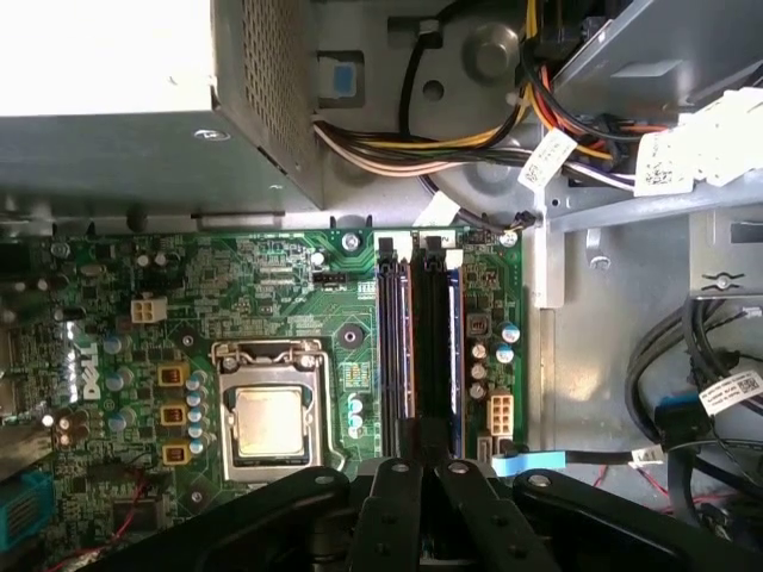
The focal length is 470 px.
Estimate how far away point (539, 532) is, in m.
0.10
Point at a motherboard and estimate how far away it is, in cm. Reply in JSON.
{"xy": [186, 370], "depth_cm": 21.4}
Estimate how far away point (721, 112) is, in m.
0.10
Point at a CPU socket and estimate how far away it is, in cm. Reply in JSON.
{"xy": [274, 378], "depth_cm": 21.4}
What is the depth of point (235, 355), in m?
0.21
